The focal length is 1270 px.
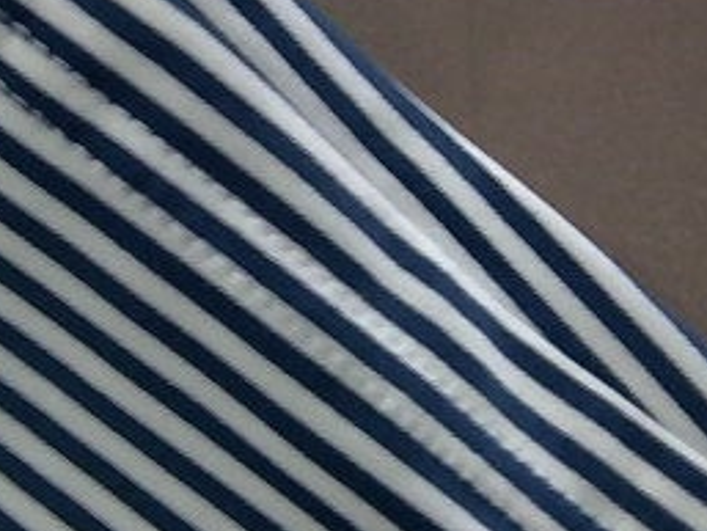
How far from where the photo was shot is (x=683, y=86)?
0.532ft

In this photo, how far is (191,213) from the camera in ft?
0.480

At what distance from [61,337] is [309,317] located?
0.029 m

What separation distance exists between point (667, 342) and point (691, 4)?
4.2 cm

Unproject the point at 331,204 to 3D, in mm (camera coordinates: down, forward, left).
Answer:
(-7, 148, 3)

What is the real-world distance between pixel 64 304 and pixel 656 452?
2.76 inches

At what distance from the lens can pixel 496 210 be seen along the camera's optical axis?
15.5 cm

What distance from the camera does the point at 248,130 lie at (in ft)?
0.478

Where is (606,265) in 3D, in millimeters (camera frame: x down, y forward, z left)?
(0, 157, -30)

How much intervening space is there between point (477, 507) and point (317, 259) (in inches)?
1.32

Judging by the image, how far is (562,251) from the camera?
157 millimetres

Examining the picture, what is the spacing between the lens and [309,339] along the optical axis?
148 mm

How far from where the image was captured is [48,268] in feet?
0.476

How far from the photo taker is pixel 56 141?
14.4 cm

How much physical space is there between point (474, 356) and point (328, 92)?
3.5cm

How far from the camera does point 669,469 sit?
154 mm

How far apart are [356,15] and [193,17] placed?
0.022 metres

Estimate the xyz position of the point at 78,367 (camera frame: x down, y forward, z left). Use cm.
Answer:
(1.2, 14.6, 3.2)
